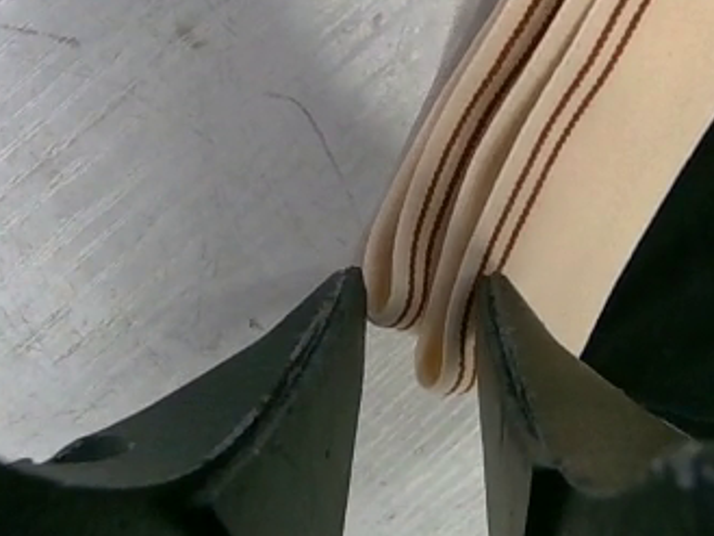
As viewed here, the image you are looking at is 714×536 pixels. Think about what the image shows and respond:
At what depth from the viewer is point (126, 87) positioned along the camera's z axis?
0.431 feet

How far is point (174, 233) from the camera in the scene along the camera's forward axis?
14.5cm

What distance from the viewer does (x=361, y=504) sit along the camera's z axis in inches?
7.32

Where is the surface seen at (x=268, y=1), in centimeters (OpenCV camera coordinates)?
(-1.4, -4.1, 13.0)

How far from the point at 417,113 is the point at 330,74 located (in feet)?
0.056

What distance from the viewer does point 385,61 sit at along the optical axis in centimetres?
13.9

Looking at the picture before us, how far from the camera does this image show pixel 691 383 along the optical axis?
0.596 feet

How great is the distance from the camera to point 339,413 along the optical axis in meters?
0.121

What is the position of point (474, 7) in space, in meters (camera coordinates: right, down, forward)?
(0.020, -0.043, 0.138)

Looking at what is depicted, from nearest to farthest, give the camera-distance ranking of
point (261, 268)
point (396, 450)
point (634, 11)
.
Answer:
1. point (634, 11)
2. point (261, 268)
3. point (396, 450)

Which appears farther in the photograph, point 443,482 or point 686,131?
point 443,482

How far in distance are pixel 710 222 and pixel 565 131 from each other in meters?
0.045

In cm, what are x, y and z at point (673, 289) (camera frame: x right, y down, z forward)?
(6.4, 0.5, 16.9)

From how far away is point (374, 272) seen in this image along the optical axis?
0.155 metres

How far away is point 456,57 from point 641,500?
11.3cm

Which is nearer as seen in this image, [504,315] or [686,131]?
[504,315]

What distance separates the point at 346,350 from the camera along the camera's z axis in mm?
126

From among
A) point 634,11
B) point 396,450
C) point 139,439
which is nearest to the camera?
point 139,439

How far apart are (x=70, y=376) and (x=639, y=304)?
0.107 metres

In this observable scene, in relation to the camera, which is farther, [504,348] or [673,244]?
[673,244]

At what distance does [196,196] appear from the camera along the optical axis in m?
0.143

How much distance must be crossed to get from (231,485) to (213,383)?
3.2cm

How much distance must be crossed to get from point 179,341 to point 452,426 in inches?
2.41
